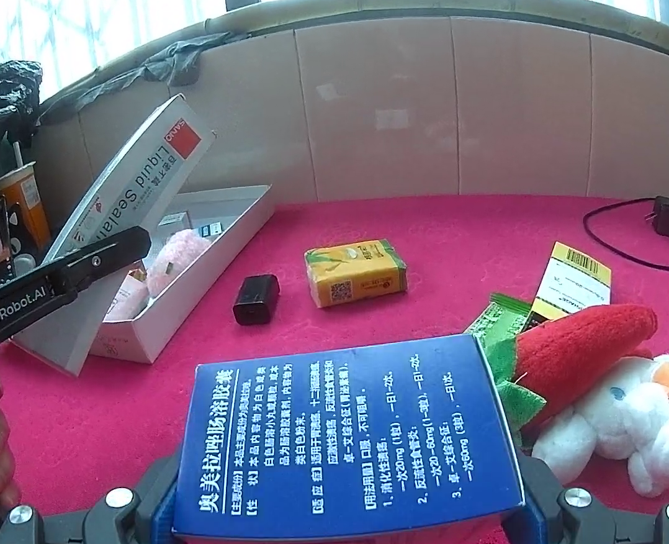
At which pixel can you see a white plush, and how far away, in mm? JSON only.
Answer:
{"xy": [651, 424], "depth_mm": 110}

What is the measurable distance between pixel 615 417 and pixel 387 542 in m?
0.132

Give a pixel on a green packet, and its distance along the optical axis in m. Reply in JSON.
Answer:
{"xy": [502, 318], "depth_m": 0.244}

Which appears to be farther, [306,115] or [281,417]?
[306,115]

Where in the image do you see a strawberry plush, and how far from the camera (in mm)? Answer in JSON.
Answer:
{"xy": [583, 356], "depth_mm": 143}

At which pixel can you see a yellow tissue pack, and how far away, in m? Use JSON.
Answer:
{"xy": [357, 272], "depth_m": 0.293}

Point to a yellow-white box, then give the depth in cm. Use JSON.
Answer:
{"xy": [577, 281], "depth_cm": 24.0}

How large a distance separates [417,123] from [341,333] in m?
0.328

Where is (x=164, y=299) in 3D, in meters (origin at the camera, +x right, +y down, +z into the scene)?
(-0.135, 0.019, 0.281)

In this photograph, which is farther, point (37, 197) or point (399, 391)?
point (37, 197)

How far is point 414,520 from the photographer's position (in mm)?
64

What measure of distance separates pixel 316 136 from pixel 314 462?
1.572ft

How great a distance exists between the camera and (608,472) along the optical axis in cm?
13.7

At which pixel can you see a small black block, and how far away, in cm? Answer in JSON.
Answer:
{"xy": [255, 300], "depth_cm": 29.1}

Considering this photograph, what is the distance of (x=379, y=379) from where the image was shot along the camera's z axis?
0.092m

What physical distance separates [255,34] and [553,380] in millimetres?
545

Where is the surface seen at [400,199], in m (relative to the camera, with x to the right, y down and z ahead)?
(0.089, -0.099, 0.510)

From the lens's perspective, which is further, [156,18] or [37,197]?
[156,18]

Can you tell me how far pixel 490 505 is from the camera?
64mm

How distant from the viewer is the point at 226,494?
2.87 inches

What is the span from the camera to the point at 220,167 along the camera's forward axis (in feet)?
1.763

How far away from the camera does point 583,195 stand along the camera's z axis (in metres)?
0.468

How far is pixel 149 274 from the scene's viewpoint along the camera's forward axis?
315 millimetres
